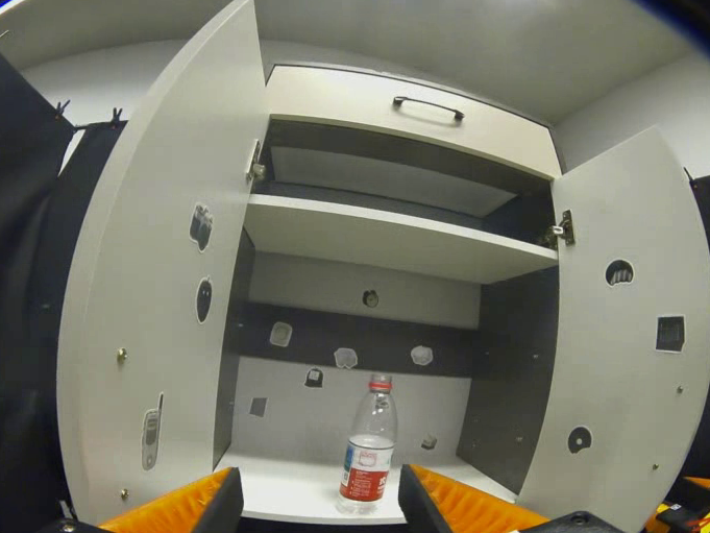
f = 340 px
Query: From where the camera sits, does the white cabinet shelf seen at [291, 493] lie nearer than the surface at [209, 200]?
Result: No.
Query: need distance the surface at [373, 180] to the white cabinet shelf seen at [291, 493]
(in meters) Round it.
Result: 0.63
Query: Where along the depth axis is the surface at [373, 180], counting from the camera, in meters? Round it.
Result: 0.64
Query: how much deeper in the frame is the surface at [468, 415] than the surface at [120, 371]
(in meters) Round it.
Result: 0.48
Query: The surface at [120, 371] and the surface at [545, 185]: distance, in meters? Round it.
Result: 0.66
